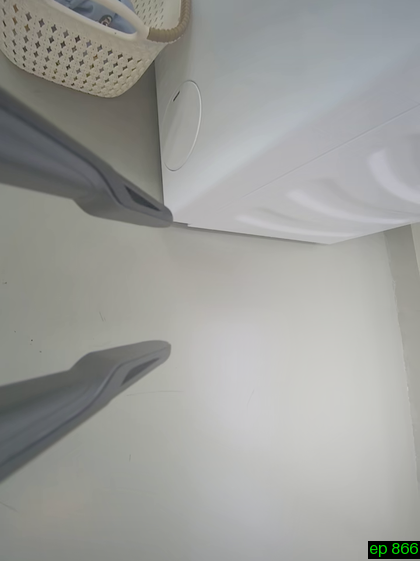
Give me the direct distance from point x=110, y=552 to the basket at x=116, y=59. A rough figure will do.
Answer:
That's roughly 54 cm.
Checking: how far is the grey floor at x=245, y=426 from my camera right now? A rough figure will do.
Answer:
Roughly 44 cm from the viewpoint.
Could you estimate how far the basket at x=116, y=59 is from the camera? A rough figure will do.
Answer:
Depth: 31 cm.
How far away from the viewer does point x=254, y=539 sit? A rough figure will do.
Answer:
42 cm, roughly.
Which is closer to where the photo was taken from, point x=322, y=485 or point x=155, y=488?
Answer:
Point x=155, y=488, I think.
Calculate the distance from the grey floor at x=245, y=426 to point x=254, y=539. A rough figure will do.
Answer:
Around 16 cm.
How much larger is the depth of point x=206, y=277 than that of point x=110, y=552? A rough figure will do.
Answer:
The gap is 13 cm.
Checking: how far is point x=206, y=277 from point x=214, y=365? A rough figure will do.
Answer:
roughly 13 cm
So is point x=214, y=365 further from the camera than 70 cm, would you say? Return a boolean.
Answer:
false
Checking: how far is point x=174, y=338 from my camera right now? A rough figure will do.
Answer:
Somewhere near 39 cm.
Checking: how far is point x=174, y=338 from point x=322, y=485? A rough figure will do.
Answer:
Best guess: 41 cm.
